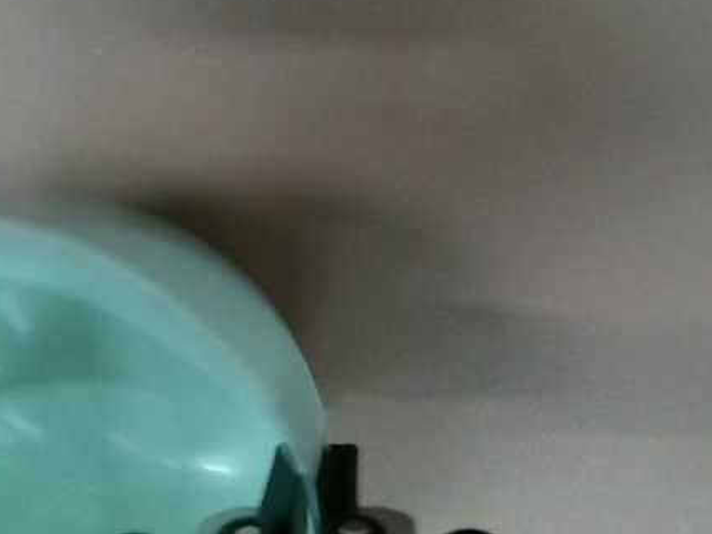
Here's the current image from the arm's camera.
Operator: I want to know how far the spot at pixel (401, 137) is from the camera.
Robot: 14.6 centimetres
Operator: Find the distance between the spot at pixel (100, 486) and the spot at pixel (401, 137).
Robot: 13.1 centimetres
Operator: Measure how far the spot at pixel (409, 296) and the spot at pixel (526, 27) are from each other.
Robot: 7.3 centimetres
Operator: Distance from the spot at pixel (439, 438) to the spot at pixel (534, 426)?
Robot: 2.8 centimetres
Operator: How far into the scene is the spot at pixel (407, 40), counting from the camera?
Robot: 13.4 centimetres
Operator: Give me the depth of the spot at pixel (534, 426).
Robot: 18.2 centimetres
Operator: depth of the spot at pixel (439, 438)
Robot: 19.3 centimetres
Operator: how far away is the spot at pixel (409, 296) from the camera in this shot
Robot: 16.9 centimetres
